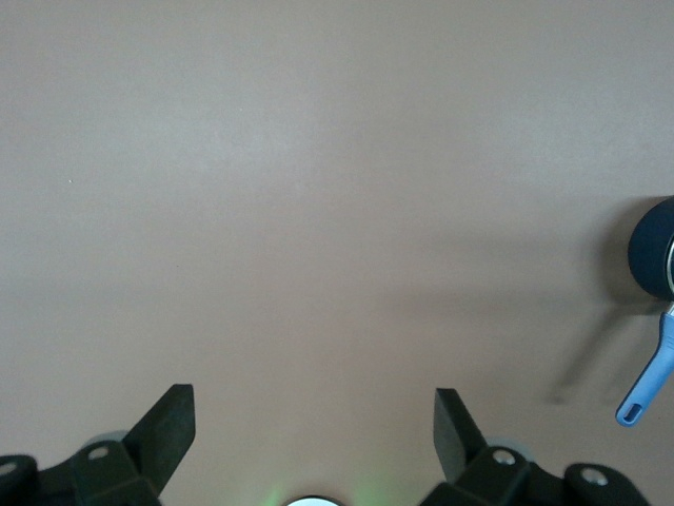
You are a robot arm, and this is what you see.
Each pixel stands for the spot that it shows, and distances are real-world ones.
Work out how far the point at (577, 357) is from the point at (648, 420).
Somewhere around 157 millimeters.
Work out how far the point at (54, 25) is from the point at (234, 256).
Somewhere around 414 millimeters.
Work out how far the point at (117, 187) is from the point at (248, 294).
Somewhere around 256 millimeters.
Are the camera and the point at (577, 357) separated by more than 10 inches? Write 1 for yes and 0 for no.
1
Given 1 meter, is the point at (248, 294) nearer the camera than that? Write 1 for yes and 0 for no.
1
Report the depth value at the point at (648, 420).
Roughly 645 millimeters.
